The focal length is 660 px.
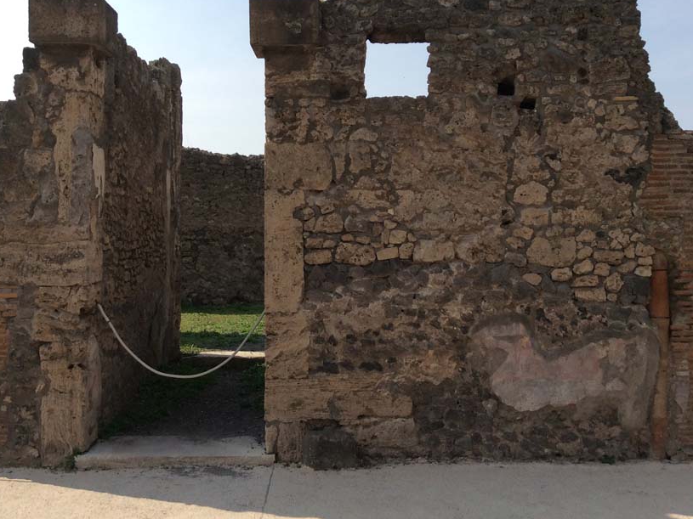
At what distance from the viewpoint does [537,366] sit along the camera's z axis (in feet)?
16.0

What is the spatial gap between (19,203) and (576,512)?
14.3ft

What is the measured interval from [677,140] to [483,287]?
1.79 meters

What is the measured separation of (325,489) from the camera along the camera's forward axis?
440 centimetres

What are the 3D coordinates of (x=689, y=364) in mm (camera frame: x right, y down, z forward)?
(2501, 767, 4851)

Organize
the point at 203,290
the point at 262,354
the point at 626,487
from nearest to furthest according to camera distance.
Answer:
the point at 626,487 < the point at 262,354 < the point at 203,290

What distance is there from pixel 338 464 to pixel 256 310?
9568 mm

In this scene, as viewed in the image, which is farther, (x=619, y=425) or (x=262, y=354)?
(x=262, y=354)

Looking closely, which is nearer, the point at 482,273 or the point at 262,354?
the point at 482,273

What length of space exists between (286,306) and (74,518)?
1915mm

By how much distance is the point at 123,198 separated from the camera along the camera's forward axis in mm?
5876

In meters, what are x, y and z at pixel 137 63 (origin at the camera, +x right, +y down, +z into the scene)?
(-1.98, -1.86, 6.16)

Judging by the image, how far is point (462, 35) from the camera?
487 cm

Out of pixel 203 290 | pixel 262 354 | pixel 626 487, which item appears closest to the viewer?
pixel 626 487

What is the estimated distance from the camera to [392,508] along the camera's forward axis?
4.10 metres

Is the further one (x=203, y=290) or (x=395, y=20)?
(x=203, y=290)

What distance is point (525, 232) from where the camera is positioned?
4.89 meters

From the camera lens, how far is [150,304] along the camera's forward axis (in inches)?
272

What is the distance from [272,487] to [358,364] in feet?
3.47

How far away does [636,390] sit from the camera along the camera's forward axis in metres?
4.86

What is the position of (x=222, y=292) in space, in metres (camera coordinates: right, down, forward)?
(-2.83, 0.75, 15.05)

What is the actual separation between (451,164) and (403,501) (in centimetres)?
238

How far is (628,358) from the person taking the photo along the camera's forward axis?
4847mm
